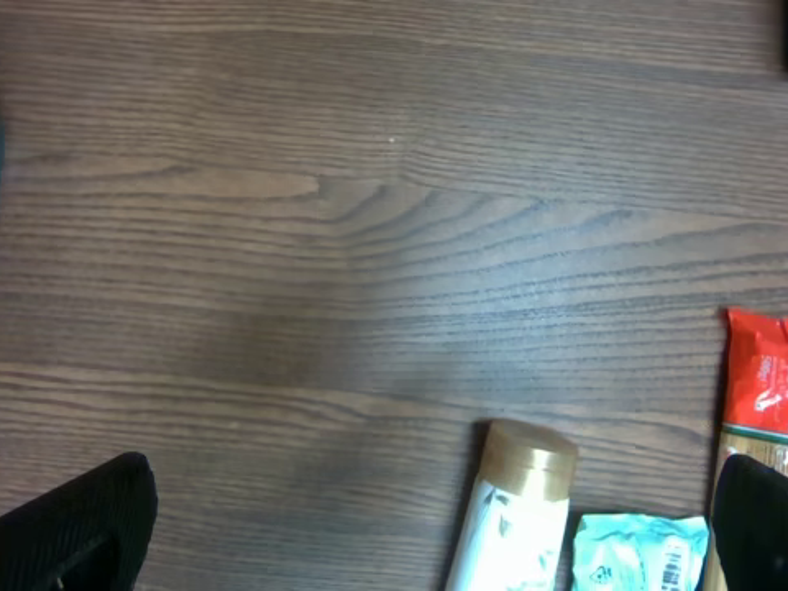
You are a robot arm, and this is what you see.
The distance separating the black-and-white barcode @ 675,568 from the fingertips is 25.7 cm.
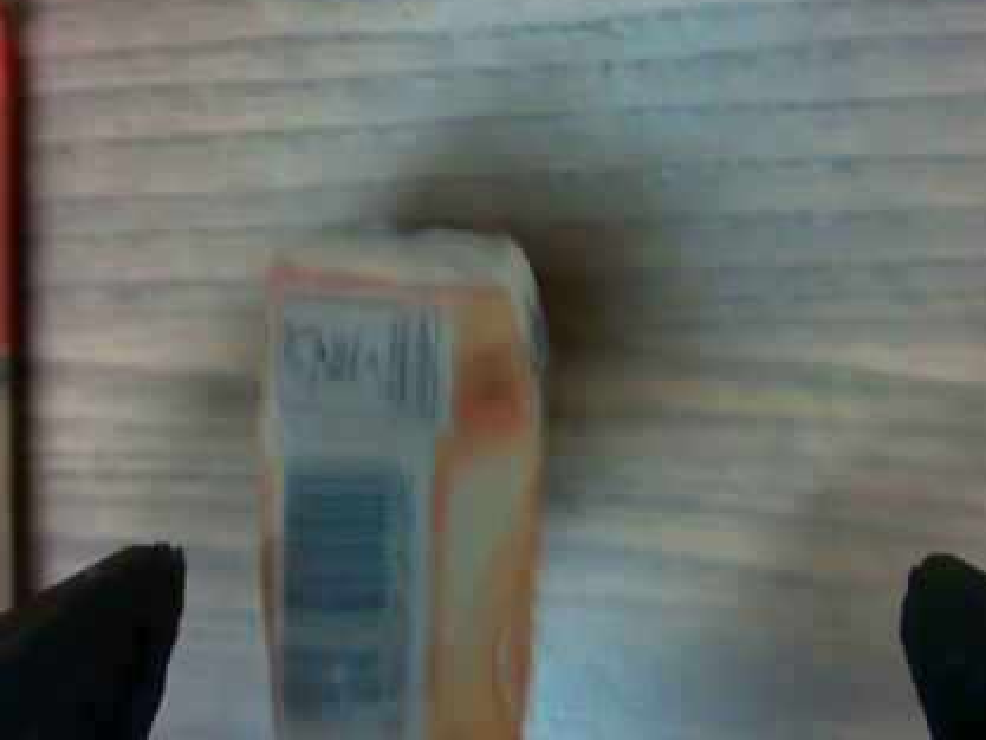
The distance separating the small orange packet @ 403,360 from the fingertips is 4.0 cm.
